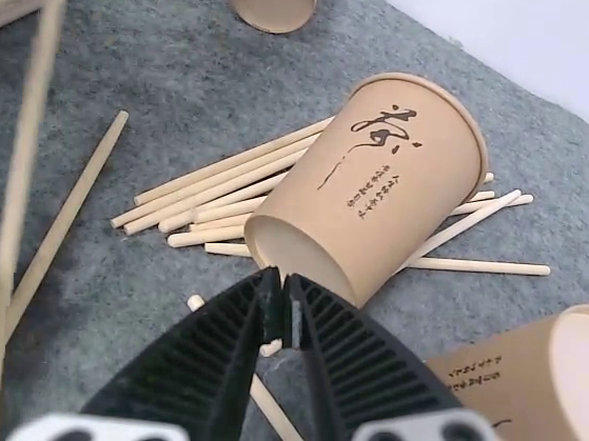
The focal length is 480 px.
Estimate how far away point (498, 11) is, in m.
0.376
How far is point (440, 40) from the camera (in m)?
0.361
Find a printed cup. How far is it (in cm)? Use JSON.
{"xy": [377, 183], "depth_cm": 16.9}
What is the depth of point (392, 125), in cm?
18.1
